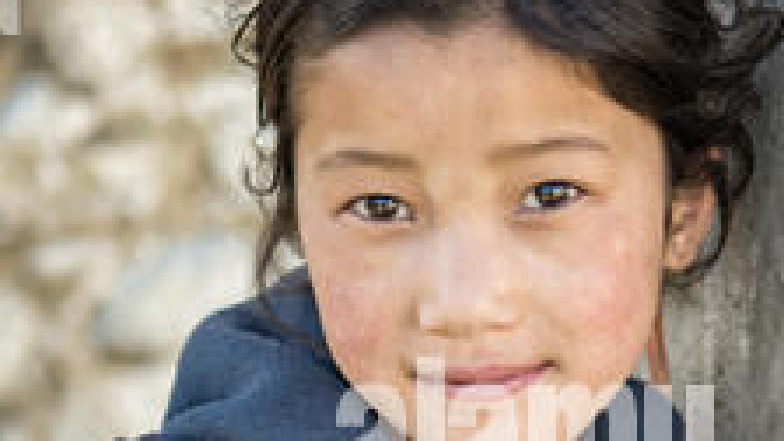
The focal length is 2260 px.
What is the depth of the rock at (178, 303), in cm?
418.0
